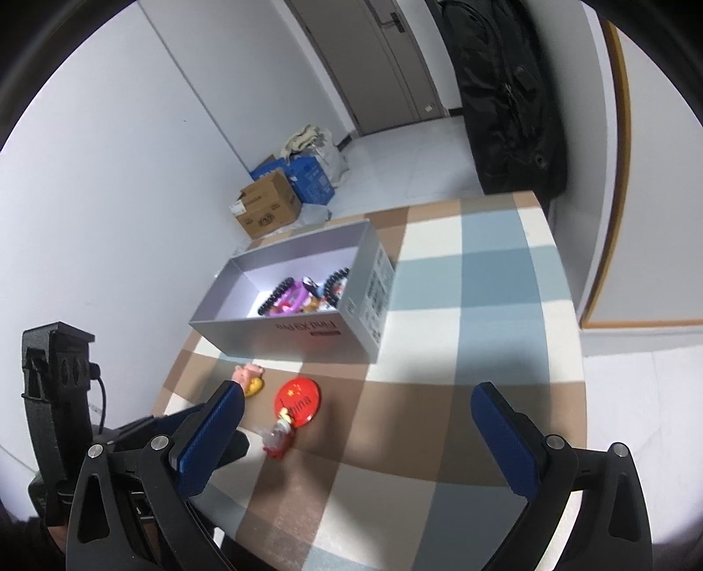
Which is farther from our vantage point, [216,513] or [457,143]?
[457,143]

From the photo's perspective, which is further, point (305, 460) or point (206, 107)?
point (206, 107)

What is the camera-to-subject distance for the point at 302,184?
1231mm

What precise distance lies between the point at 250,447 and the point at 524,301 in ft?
0.787

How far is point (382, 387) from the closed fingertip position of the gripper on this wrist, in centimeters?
5.7

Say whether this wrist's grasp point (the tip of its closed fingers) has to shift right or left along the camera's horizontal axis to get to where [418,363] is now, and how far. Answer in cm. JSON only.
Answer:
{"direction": "right", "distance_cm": 3.9}

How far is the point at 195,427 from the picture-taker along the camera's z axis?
0.072 meters

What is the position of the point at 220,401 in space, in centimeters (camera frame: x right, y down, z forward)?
(-5.2, 3.7, 8.9)

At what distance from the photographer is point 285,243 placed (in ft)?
0.819

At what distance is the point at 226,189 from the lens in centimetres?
112.1

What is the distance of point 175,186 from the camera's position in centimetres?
87.9

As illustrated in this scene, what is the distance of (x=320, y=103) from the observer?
5.921 ft

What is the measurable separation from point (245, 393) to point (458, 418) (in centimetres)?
17.5

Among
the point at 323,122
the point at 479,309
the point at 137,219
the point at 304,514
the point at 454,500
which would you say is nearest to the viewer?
the point at 454,500

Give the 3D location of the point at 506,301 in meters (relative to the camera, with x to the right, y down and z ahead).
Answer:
(0.108, -0.003, 0.179)

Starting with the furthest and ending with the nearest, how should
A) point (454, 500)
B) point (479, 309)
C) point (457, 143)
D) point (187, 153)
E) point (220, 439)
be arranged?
point (457, 143) > point (187, 153) > point (479, 309) > point (454, 500) > point (220, 439)

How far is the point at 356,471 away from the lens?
147 mm

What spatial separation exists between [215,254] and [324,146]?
85.9 centimetres

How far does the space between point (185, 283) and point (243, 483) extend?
1.053 metres

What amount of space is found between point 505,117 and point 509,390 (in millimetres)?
374

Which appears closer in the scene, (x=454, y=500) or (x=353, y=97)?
(x=454, y=500)

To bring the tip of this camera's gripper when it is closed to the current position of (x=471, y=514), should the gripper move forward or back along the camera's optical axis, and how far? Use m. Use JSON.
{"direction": "back", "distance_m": 0.026}

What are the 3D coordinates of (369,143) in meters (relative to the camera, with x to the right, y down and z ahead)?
(0.086, -1.324, 1.946)

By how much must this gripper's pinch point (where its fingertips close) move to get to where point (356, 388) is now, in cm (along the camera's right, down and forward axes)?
(-0.3, 2.3, 5.9)

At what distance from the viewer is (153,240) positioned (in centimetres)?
82.4

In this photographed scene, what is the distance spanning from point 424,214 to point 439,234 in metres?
0.048

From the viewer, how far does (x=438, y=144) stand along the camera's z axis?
1.476 metres
